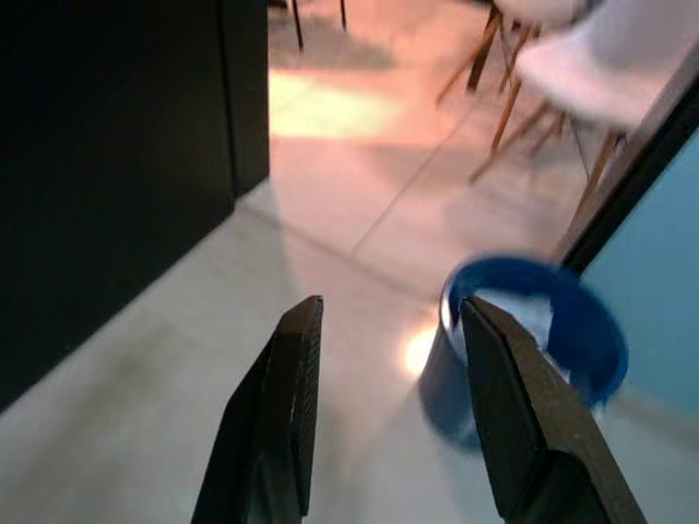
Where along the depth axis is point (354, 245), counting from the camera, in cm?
112.2
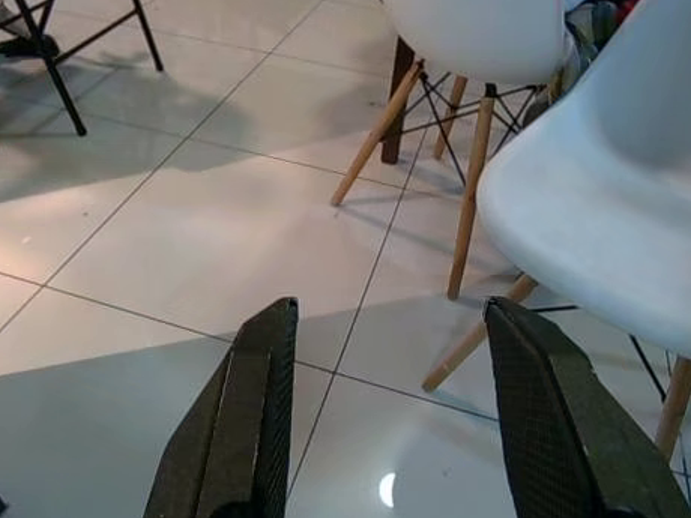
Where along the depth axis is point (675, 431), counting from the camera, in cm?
77.6
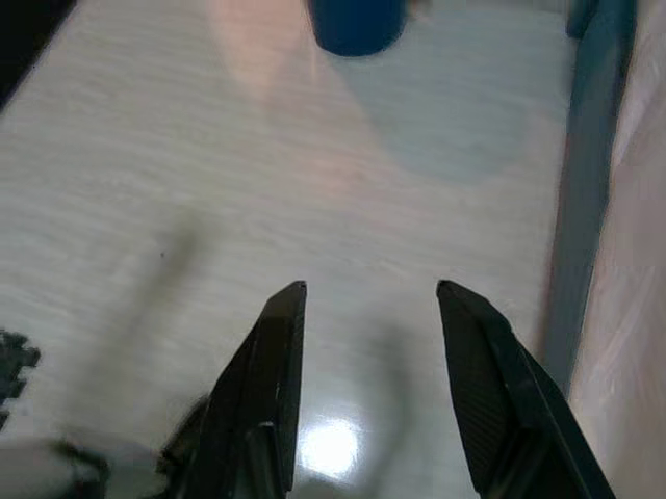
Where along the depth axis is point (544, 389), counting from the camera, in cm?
7.3
